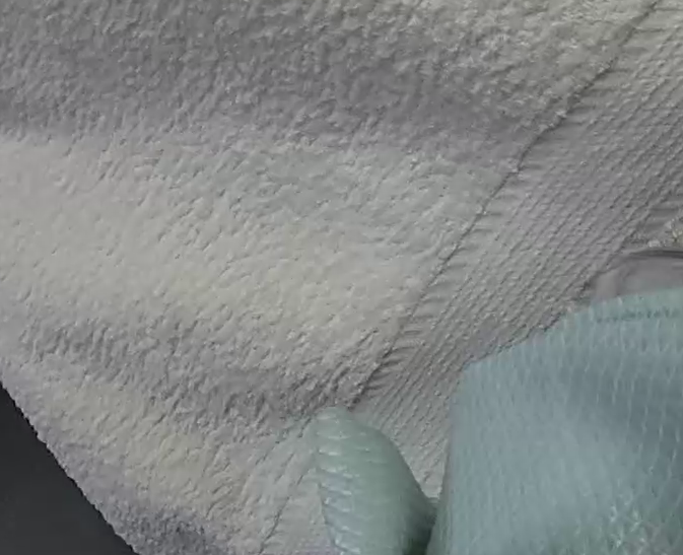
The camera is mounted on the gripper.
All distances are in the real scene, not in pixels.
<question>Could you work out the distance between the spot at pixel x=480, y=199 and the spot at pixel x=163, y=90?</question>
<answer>Looks like 116 mm.</answer>
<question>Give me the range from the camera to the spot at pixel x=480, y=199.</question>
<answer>233 mm or so.</answer>
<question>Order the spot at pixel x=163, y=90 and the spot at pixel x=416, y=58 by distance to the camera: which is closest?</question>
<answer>The spot at pixel x=416, y=58 is closest.</answer>
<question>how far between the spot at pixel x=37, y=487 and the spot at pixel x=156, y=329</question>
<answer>Around 233 mm, point to point.</answer>
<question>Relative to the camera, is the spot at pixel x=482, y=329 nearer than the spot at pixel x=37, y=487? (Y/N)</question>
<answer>Y</answer>
